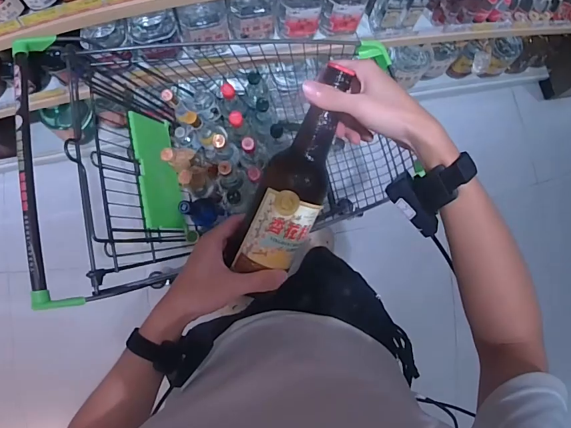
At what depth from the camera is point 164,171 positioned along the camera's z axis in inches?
35.69

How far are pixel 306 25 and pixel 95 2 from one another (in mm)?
586

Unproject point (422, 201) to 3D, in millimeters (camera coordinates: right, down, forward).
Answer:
(149, -9, 428)

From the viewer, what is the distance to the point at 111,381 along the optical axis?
1.317 feet

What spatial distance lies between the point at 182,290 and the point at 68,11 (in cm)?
67.3

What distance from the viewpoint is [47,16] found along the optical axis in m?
0.694

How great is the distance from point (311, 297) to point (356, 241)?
38.76 inches

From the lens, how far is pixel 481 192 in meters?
0.381

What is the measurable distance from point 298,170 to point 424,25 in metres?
1.019

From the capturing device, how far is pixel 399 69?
1.397m

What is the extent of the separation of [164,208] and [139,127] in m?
0.192

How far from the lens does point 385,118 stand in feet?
1.258

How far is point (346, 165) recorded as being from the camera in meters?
1.146

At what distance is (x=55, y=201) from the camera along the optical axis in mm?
1350

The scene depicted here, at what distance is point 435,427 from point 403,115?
0.274 metres

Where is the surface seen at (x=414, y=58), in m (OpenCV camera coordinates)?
(0.502, -0.535, 1.390)

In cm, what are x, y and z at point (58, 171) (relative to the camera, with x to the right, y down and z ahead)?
(-83.2, -14.8, 135.6)

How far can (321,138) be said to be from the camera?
0.414 meters
